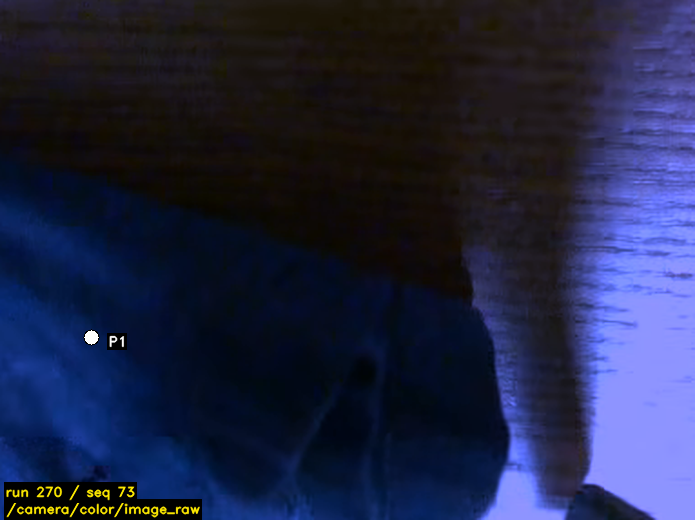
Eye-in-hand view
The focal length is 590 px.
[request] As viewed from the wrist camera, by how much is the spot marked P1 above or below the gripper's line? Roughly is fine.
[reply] 3 centimetres up
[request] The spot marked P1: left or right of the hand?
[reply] Left
